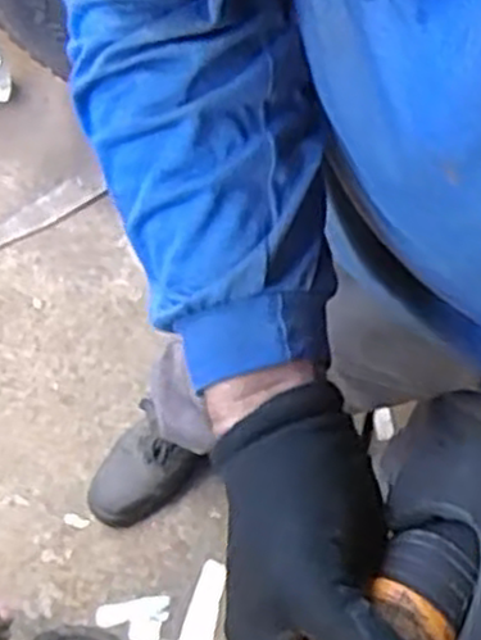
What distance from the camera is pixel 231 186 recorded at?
1.332 ft

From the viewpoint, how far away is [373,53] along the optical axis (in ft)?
1.173

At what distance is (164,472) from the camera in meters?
1.304

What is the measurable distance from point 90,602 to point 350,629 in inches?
41.05

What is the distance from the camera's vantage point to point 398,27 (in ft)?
1.113

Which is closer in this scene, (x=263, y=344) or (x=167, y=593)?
(x=263, y=344)

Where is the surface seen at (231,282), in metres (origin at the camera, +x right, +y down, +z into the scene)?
(-0.004, -0.017, 0.401)

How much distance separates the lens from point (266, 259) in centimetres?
40.2

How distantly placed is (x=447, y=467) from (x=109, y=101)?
22.7cm

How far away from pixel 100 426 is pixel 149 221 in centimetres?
105.4

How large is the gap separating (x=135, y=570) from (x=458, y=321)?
917 millimetres

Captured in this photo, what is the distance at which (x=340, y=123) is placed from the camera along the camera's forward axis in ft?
1.347

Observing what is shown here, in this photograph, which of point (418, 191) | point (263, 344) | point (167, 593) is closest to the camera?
point (418, 191)

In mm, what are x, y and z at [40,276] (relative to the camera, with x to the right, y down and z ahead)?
(-345, -79, 1589)

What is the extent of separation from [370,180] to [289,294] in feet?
0.217

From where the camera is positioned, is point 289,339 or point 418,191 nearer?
point 418,191

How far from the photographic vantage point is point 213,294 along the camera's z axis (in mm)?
403

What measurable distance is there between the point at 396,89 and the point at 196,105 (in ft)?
0.307

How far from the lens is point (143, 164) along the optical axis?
409 millimetres

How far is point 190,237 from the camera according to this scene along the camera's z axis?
406mm

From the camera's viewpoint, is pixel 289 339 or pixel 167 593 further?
pixel 167 593

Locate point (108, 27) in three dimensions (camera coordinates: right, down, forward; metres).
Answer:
(-0.059, -0.132, 0.400)

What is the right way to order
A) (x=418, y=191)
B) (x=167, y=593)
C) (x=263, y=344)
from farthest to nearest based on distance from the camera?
(x=167, y=593) > (x=263, y=344) > (x=418, y=191)
